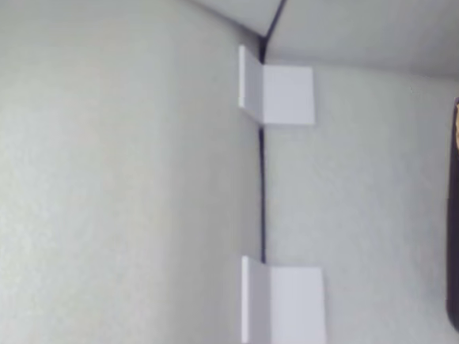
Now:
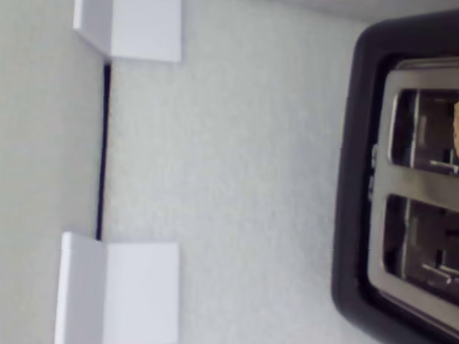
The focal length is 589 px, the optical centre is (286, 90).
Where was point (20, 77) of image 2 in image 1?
[209, 146]
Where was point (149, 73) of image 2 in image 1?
[292, 134]
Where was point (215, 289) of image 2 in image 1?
[352, 305]
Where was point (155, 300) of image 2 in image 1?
[306, 311]
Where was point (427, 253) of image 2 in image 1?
out of view
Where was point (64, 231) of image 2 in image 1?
[242, 255]
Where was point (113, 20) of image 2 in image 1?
[264, 96]
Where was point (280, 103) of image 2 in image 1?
[396, 154]
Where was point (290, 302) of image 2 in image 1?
[413, 319]
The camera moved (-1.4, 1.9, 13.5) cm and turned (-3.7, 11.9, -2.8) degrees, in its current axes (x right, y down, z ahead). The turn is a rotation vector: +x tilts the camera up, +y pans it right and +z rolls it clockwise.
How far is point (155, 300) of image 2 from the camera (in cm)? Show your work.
In image 1: (306, 311)
Lens distortion: small
With the camera's turn undone = (306, 311) rotated by (3.7, -11.9, 2.8) degrees = (174, 269)
Shift in y = 269 - 300 = -31 px
Pixels from centre = 269 - 90 = 179 px
Depth = (focal length * move down - pixels from centre * move ahead) / shift = (589 * 1.9 - 179 * 13.5) / (-31) = (1119.1 - 2416.5) / (-31) = -1297.4 / (-31) = 41.9 cm
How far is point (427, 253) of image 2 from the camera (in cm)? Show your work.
In image 1: out of view, so can't triangulate
Depth ≈ 40.7 cm
